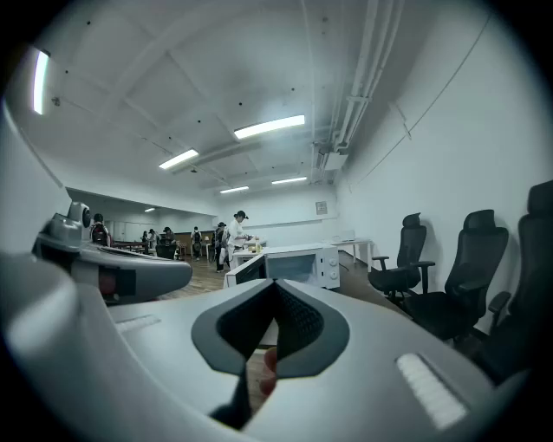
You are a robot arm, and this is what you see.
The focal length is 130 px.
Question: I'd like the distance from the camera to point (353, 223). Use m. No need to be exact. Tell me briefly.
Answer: In this image, the depth of point (353, 223) is roughly 3.6 m.

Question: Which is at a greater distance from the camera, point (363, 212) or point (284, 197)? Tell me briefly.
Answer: Of point (363, 212) and point (284, 197), the camera is farther from point (284, 197).

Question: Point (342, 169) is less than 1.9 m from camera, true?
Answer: No.

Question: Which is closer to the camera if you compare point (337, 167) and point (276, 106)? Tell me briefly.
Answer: Between point (337, 167) and point (276, 106), the one that comes first in depth is point (276, 106).

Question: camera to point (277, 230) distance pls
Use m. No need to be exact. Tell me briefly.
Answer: The depth of point (277, 230) is 5.4 m.

